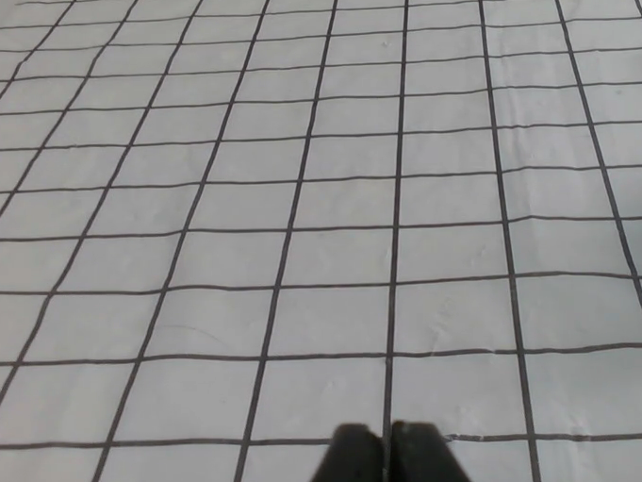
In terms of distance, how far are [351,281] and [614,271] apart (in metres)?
0.105

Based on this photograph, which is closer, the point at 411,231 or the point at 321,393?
the point at 321,393

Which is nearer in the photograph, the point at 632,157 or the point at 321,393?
the point at 321,393

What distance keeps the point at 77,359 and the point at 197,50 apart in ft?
0.872

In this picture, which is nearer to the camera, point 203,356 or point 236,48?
point 203,356

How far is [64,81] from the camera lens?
0.524 meters

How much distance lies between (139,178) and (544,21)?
0.859 ft

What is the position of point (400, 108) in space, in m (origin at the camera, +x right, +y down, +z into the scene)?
(0.042, -0.071, 0.455)

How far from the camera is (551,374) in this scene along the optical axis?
0.962ft

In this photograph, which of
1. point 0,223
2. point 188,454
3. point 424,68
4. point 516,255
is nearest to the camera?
point 188,454

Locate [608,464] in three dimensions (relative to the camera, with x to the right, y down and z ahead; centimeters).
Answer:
(9.0, 7.0, 26.2)

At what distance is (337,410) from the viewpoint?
0.293 m

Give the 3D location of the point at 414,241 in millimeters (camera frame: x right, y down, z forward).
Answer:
(40, 0, 362)

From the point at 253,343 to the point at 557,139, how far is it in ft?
0.620

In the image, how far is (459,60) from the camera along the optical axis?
19.26 inches

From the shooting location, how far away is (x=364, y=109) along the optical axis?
1.499ft

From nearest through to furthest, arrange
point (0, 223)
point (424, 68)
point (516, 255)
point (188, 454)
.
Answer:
point (188, 454)
point (516, 255)
point (0, 223)
point (424, 68)

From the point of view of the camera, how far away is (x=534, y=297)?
1.067 feet

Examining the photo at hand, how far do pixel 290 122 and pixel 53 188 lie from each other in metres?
0.125

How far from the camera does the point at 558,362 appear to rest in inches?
11.72

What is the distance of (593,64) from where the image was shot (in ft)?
1.529

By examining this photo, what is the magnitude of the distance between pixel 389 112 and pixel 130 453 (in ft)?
0.778

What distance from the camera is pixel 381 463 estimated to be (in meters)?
0.100
